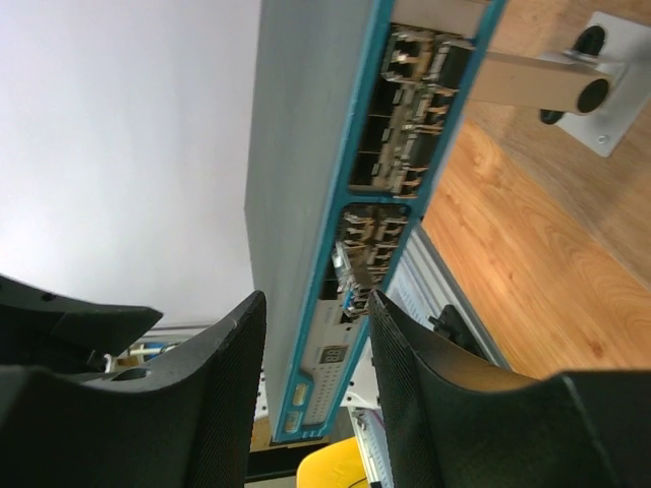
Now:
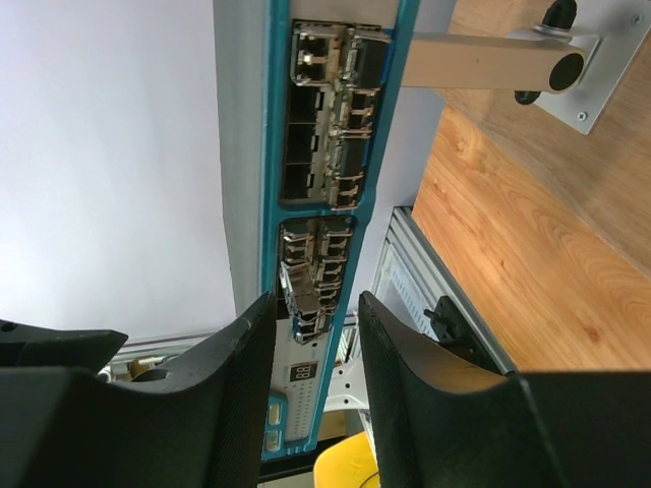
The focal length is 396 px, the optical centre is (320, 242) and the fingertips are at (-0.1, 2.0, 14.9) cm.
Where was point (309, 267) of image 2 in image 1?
[364, 250]
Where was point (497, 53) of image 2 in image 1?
[531, 72]
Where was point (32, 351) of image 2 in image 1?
[69, 322]
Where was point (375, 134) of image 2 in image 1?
[443, 132]
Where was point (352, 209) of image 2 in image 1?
[410, 199]
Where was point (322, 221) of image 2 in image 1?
[380, 208]
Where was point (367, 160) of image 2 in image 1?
[432, 154]
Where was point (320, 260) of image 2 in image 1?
[374, 245]
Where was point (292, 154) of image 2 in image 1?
[365, 143]
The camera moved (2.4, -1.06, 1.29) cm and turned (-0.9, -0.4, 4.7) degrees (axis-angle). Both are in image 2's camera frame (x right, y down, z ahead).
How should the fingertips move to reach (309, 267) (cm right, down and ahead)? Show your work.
Same point in image 1: (364, 250)
Lens distortion: small
Corrected for the turn = (364, 250) rotated by (0.9, 0.4, -4.7) degrees = (367, 240)
Disparity in x = 367 - 309 = 58 px
Pixels from centre = 367 - 320 = 47 px
Depth = (focal length * move right - pixels from centre * move ahead) / disparity = (396 * 2.4 - 47 * 1.29) / 58 = (950.4 - 60.63) / 58 = 889.77 / 58 = 15.3 cm
Right of the camera = (x - centre x) * depth / focal length = (309 - 320) * 15.3 / 396 = -0.4 cm
Down from the camera = (y - centre y) * depth / focal length = (267 - 242) * 15.3 / 396 = 1.0 cm
From the fingertips = (right, down, depth) - fingertips = (-0.4, 1.0, 15.3) - (-0.1, 2.0, 14.9) = (-0.3, -1.0, 0.4) cm
Between the fingers? maybe
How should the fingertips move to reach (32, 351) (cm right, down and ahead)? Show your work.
Same point in image 1: (69, 322)
Lens distortion: small
Corrected for the turn = (69, 322) rotated by (0.9, 0.4, -4.7) degrees = (81, 335)
Disparity in x = 81 - 32 = 49 px
Pixels from centre = 81 - 320 = -239 px
Depth = (focal length * move right - pixels from centre * move ahead) / disparity = (396 * 2.4 - (-239) * 1.29) / 49 = (950.4 - (-308.31)) / 49 = 1258.71 / 49 = 25.7 cm
Right of the camera ~ -19.1 cm
Down from the camera ~ 7.2 cm
From the fingertips = (right, down, depth) - fingertips = (-19.1, 7.2, 25.7) - (-0.1, 2.0, 14.9) = (-19.0, 5.2, 10.8) cm
Between the fingers? no
